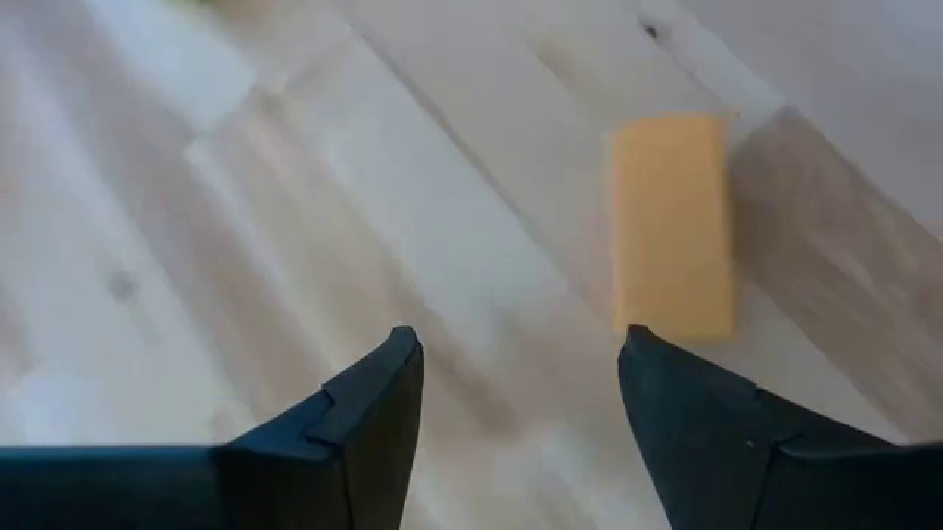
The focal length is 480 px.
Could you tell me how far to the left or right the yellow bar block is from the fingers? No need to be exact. Roughly 4 cm right.
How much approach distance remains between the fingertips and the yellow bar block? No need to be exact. About 3 cm along the axis.
